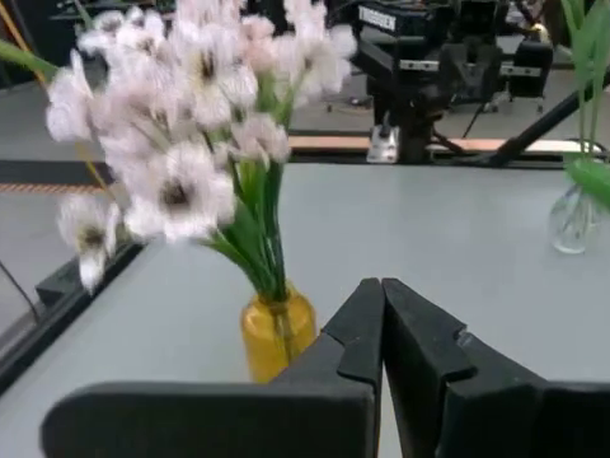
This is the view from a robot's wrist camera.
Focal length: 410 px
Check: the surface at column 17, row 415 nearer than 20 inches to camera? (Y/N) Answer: Y.
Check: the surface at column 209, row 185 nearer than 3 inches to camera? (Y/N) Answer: N.
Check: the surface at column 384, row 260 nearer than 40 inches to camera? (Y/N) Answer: Y.
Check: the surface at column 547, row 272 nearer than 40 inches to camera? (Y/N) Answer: Y.
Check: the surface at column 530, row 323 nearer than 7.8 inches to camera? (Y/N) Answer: N.
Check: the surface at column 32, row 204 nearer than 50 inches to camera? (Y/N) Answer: N.
